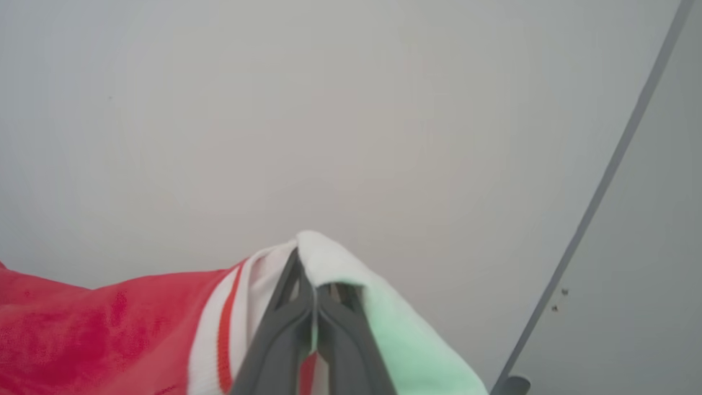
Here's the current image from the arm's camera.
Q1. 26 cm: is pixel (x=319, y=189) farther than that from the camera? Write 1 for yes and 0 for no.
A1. 1

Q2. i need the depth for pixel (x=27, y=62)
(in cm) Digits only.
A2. 53.6

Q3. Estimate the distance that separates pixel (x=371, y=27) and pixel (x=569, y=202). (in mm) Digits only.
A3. 321

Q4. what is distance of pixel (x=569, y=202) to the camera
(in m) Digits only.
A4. 0.465

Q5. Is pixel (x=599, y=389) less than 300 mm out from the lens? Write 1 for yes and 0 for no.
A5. 0

